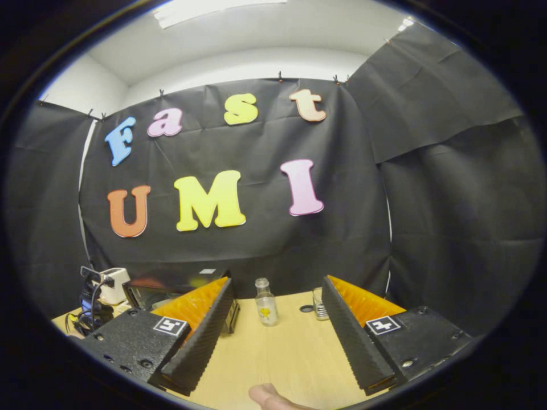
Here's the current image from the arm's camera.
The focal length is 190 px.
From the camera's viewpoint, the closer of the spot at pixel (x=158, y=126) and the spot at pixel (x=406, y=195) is the spot at pixel (x=406, y=195).
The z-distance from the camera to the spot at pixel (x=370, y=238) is 84.7cm.
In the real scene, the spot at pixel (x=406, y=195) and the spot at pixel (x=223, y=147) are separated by 94.2cm, point to point.
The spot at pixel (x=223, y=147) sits 86.9cm from the camera.
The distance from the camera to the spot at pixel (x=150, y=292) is 43.5cm.
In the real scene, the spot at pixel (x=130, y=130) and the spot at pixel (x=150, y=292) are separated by 105.9cm, point to point.
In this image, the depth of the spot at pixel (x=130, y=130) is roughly 78.7cm.
